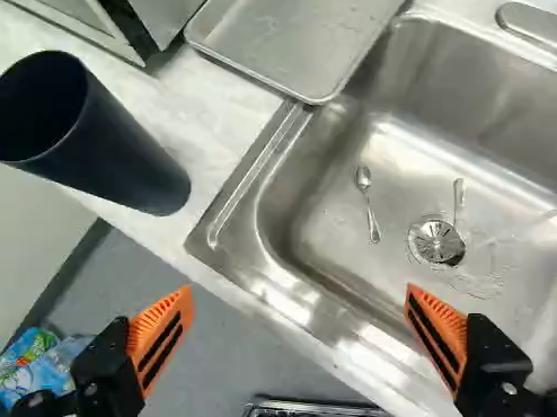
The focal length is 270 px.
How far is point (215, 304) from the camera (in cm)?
111.0
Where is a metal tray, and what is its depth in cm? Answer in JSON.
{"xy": [298, 16], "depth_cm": 38.2}
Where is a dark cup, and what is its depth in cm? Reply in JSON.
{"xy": [52, 123], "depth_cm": 22.6}
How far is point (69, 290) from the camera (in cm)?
117.4
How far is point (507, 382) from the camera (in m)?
0.105
